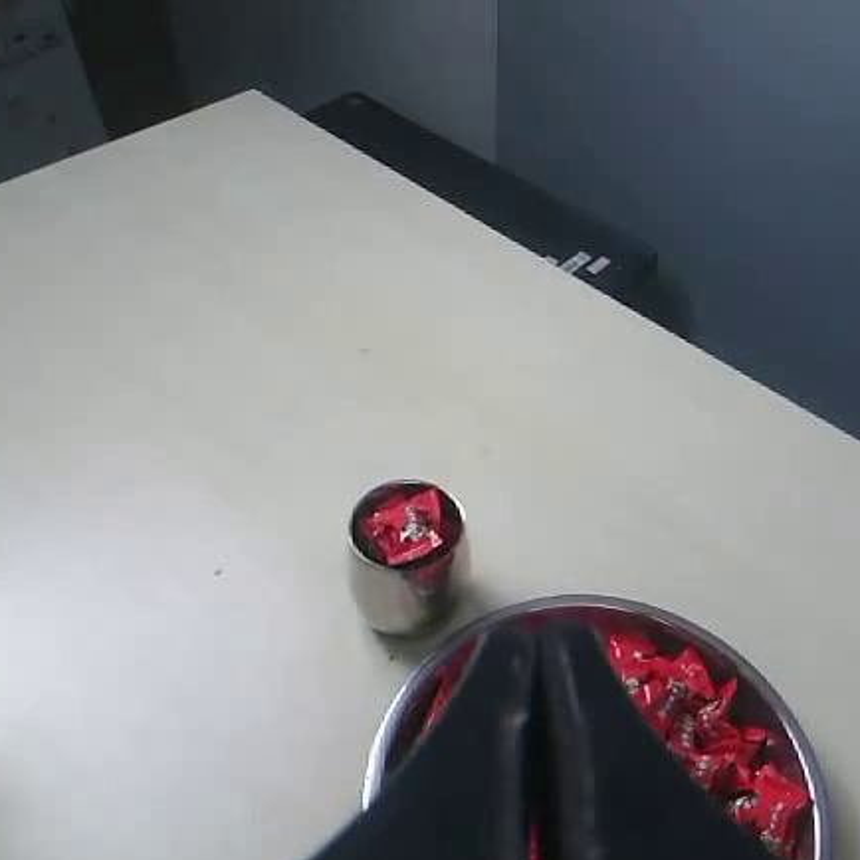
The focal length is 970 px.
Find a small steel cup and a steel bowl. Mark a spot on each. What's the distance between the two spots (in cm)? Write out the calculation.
Small steel cup: pixel (403, 599), depth ≈ 54.3 cm
Steel bowl: pixel (755, 704), depth ≈ 54.6 cm
Gap in the image plane ≈ 20.5 cm
Depth gap = 54.6 − 54.3 = 0.3 cm
Total distance = √(gap in the image plane² + depth gap²) = √(20.5² + 0.3²) = 20.5 cm
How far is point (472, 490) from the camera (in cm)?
67.9
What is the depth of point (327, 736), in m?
0.550
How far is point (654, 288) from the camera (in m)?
1.276
